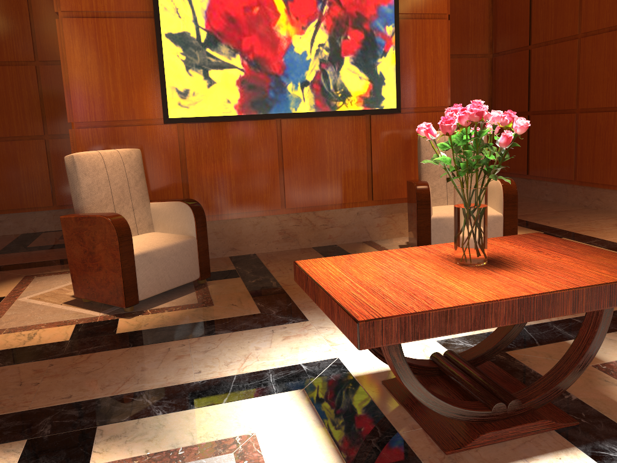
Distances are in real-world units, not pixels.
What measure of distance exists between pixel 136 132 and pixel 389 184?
219 cm

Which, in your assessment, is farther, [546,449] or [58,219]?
[58,219]

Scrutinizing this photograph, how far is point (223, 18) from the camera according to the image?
4.13 meters

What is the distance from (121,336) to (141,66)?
2168mm

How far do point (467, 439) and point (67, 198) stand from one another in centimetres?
551

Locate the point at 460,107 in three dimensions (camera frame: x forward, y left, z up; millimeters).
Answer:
(1913, -543, 369)

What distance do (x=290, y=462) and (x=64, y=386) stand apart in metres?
1.17

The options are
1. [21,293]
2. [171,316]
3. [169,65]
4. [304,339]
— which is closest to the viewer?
[304,339]

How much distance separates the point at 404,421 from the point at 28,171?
544 centimetres

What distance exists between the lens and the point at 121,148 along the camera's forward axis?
4.13m

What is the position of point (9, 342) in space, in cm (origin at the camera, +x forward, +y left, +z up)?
(286, 160, -71)

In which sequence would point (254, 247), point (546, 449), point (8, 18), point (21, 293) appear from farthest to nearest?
point (8, 18), point (254, 247), point (21, 293), point (546, 449)

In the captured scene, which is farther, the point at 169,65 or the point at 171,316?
the point at 169,65

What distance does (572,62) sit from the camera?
19.4 ft

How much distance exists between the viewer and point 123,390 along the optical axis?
226 centimetres

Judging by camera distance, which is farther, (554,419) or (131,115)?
(131,115)

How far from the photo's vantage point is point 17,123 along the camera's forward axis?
5.86 meters

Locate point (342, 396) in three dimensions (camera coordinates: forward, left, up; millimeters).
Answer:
(2120, -135, -742)

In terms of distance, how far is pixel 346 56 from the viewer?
444 cm

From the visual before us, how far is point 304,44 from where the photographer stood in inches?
171

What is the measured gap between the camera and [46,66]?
231 inches

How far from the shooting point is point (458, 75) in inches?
284

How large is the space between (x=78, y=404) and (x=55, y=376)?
340 mm
